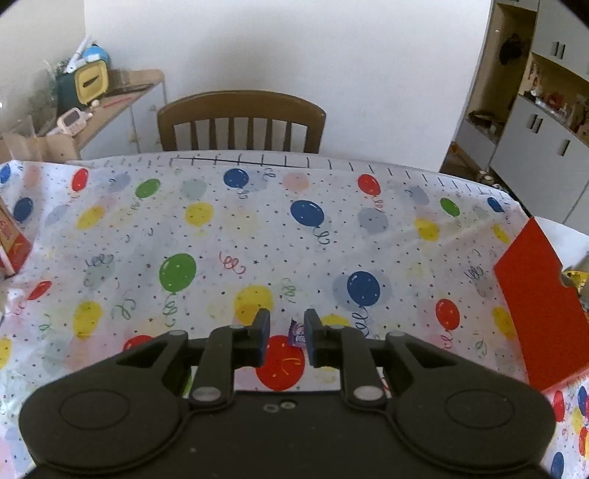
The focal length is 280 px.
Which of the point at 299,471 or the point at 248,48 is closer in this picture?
the point at 299,471

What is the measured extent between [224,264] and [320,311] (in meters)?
0.12

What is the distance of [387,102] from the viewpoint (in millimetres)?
962

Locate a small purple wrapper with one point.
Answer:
[296, 334]

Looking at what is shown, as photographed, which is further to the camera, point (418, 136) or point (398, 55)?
point (418, 136)

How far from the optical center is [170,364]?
74 mm

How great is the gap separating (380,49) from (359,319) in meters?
1.02

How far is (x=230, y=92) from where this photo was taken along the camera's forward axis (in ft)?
2.04

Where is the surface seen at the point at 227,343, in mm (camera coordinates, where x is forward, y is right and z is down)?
(88, -21, 31)

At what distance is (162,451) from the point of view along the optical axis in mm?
40

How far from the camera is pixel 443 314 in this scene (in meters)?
0.27

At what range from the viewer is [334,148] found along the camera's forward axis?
3.694 feet

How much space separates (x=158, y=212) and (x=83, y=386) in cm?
32.6

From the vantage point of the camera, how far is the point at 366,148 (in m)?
1.13

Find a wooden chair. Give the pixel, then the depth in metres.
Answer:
(241, 105), 0.646 metres

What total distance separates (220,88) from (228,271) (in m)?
0.91

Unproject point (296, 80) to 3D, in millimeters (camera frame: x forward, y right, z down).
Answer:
(892, 26, -642)

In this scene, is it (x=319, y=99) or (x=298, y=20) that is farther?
(x=319, y=99)

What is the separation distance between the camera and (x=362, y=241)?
336mm

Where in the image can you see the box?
(534, 302)
